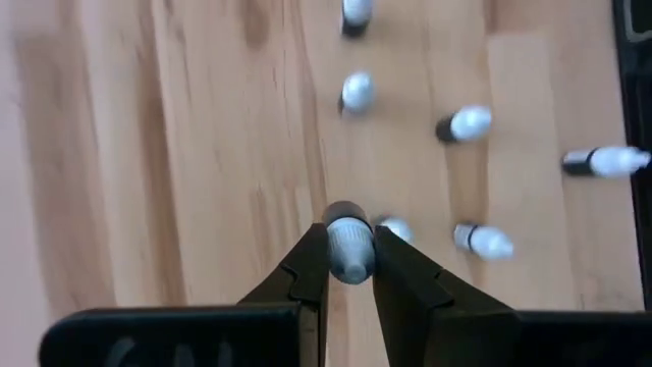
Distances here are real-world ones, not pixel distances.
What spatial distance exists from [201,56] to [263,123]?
0.060 meters

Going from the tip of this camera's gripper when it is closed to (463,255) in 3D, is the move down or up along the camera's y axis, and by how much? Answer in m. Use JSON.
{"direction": "down", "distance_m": 0.030}

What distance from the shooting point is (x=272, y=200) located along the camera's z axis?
0.727ft

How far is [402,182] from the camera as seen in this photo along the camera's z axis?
228 mm

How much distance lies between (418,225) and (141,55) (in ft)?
0.714

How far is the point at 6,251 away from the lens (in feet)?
0.684

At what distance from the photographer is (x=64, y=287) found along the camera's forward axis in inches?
8.31

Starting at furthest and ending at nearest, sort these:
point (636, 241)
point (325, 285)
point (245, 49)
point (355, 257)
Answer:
point (636, 241), point (245, 49), point (355, 257), point (325, 285)

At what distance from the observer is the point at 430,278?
7.0 cm

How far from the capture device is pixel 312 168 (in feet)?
0.734

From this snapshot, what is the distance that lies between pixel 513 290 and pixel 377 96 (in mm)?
169

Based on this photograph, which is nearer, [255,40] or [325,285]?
[325,285]

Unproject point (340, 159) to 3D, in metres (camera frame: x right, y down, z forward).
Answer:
(0.008, -0.018, 0.225)

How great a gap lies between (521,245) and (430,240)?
2.65 inches

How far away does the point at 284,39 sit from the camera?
22.2 cm

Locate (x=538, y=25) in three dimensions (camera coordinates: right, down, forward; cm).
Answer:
(15.1, -11.5, 23.5)

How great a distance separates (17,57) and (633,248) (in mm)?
442

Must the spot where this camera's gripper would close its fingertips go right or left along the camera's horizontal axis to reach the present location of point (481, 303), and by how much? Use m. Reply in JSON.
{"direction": "right", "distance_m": 0.018}

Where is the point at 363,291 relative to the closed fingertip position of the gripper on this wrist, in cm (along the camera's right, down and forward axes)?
(1.4, 5.3, 11.7)

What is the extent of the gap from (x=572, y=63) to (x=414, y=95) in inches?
4.74

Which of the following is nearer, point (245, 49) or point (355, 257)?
point (355, 257)

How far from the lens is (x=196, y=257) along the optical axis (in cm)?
21.8

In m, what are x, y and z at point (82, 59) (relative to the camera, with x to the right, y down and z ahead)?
(-0.160, -0.082, 0.211)

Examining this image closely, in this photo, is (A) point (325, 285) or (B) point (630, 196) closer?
(A) point (325, 285)

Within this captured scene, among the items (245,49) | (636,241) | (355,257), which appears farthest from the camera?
(636,241)

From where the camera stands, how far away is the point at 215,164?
0.717 feet

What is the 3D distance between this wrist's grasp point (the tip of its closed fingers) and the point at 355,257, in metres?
0.014
